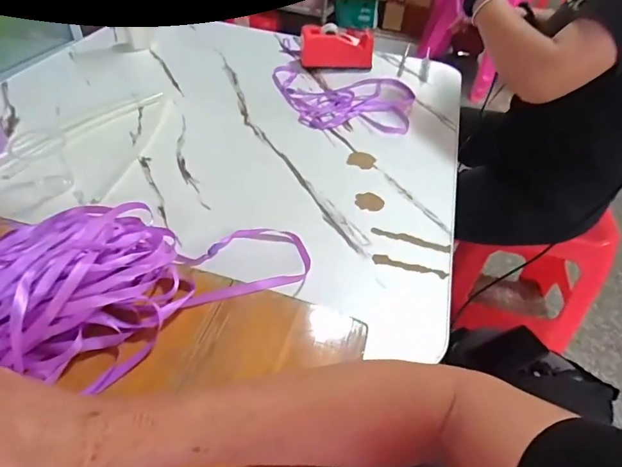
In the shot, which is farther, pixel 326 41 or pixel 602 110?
pixel 326 41

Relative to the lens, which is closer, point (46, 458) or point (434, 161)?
point (46, 458)

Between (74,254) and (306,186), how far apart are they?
1.046 feet

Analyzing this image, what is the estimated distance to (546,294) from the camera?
1.372 metres

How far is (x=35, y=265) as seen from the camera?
14.23 inches

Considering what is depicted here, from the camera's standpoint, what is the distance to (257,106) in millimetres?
757

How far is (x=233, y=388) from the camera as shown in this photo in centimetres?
23.9

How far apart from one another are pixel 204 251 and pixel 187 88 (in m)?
0.430

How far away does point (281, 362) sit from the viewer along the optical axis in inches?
14.66

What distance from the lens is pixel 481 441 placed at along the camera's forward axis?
235 mm

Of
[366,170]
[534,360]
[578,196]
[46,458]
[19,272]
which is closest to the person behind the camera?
[46,458]

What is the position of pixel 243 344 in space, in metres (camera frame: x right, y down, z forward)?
(-0.060, 0.099, 0.379)

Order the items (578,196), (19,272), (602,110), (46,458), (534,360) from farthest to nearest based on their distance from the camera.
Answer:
(534,360) > (578,196) > (602,110) > (19,272) > (46,458)

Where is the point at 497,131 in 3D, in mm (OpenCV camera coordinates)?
(396, -218, 899)

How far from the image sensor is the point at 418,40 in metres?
2.493

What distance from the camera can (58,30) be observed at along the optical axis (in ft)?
5.558

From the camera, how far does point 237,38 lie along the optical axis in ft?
3.190

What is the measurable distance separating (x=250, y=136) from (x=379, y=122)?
9.19 inches

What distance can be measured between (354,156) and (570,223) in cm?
46.3

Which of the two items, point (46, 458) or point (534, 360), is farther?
point (534, 360)

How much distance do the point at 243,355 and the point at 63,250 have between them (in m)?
0.189

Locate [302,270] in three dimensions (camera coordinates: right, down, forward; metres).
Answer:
(-0.009, 0.043, 0.494)

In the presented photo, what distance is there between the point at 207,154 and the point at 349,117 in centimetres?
26.9
